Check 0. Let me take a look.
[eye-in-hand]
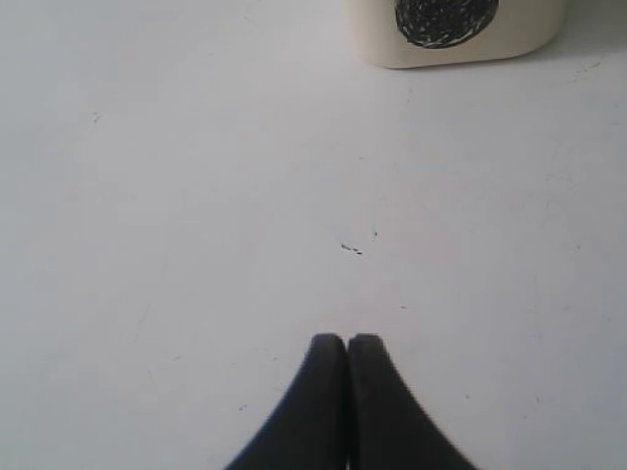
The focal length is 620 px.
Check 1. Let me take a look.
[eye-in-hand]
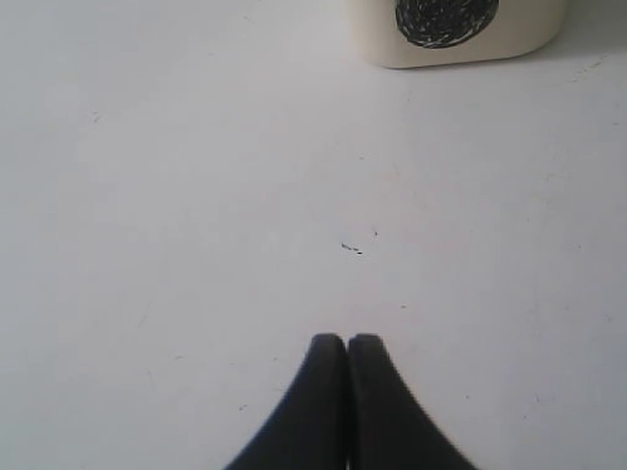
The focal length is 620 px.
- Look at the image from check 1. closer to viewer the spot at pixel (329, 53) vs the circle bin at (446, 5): the circle bin at (446, 5)
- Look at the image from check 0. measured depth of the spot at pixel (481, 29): 15.5 inches
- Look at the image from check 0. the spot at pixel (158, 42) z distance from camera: 21.7 inches
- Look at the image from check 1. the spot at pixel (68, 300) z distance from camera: 13.0 inches
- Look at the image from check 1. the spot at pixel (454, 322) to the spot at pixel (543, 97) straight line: 7.5 inches
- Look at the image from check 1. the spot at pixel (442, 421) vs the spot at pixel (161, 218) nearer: the spot at pixel (442, 421)
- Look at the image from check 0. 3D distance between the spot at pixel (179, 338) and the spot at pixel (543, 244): 7.2 inches
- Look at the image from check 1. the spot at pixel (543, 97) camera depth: 15.3 inches
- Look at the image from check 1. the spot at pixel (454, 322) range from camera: 10.9 inches
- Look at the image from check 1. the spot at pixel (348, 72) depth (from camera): 17.9 inches
